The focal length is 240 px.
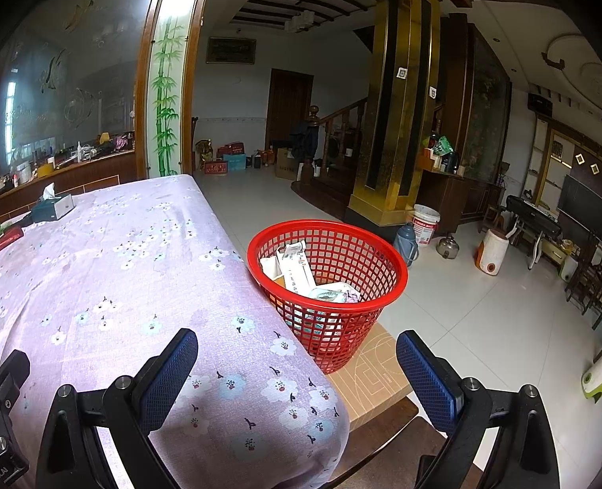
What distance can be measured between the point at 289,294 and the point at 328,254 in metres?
0.19

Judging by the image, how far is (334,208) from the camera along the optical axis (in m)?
2.65

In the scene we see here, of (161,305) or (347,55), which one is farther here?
(347,55)

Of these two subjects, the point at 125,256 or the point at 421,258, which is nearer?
the point at 125,256

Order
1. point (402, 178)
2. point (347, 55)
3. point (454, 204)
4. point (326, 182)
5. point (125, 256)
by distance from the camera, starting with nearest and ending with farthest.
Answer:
point (125, 256) → point (402, 178) → point (454, 204) → point (326, 182) → point (347, 55)

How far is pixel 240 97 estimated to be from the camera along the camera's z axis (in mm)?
3970

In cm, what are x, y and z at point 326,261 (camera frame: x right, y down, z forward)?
(4.4, 3.0, 41.3)

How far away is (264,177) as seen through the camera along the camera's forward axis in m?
3.85

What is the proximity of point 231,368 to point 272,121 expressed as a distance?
5.08 m

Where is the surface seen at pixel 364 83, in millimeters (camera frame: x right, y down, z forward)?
(1436, -3642, 4477)

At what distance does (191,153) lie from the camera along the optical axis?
113.6 cm

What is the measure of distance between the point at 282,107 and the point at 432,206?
3683mm

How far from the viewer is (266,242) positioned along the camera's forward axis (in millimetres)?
340

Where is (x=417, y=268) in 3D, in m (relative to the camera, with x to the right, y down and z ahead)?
(0.976, 0.187, 1.872)

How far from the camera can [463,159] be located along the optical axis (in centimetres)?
228.9

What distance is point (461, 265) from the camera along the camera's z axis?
202.1cm

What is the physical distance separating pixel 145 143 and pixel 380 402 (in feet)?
4.59

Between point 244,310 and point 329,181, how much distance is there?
293.2 centimetres

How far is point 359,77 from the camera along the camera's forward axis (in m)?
4.42

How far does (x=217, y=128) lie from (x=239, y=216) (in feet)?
8.96

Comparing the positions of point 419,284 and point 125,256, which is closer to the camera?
point 125,256

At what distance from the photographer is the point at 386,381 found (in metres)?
0.34

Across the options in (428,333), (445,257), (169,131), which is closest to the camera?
(169,131)
